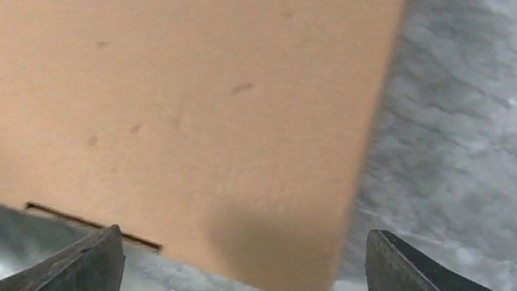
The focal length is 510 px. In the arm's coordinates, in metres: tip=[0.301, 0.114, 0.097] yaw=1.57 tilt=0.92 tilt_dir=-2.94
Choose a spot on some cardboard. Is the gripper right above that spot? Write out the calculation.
Cardboard: pixel (152, 53)
Spot straight below the gripper: (268, 232)
Offset right in the image ≈ -0.042 m
Offset up in the image ≈ 0.064 m
Image right, in the arm's axes = (cos(yaw), sin(yaw)) = (cos(1.57), sin(1.57)) = (0.001, 1.000)
Image up, in the arm's axes = (-sin(yaw), cos(yaw)) = (-1.000, 0.001)
Move = offset right × image right + offset up × image up = -0.042 × (0.001, 1.000) + 0.064 × (-1.000, 0.001) = (-0.064, -0.042) m
Goal = tip + move = (0.301, 0.114) + (-0.064, -0.042) = (0.237, 0.072) m
Length of the move = √((-0.064)² + (-0.042)²) = 0.077 m
Lined up (within 0.02 m)? 0.077 ≥ 0.02, so no
